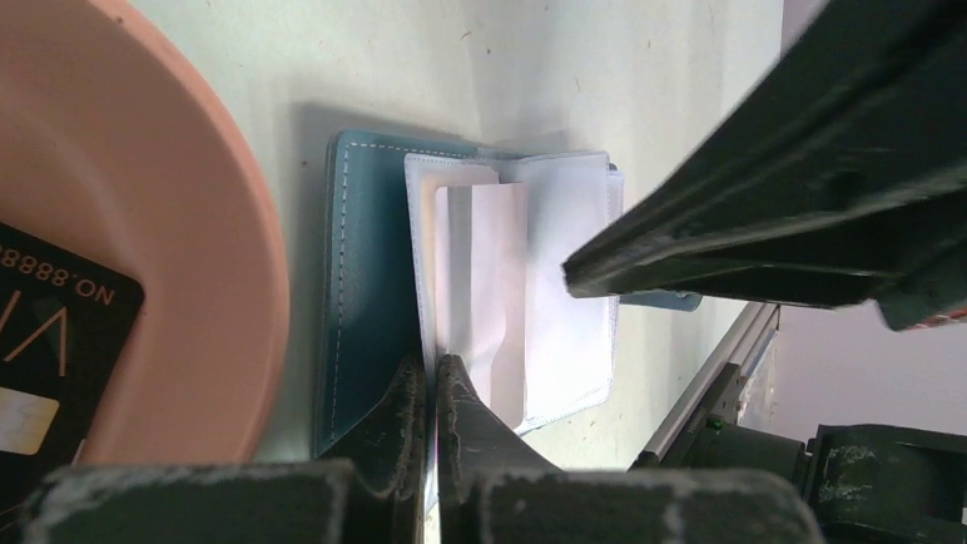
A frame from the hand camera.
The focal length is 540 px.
Prompt: Is the pink oval tray at (x=72, y=134) farther from the left or right edge of the photo? Return JSON.
Response: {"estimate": "right"}

Prompt: Which way does the black VIP credit card at (x=20, y=313) travel if it's shoved outward, away from the photo's middle, left or right? Return JSON.
Response: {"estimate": "left"}

Prompt: To slide the black VIP credit card at (x=20, y=313) to the nearest side edge of the photo, which way should it move, right or left? Return JSON.
Response: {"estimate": "left"}

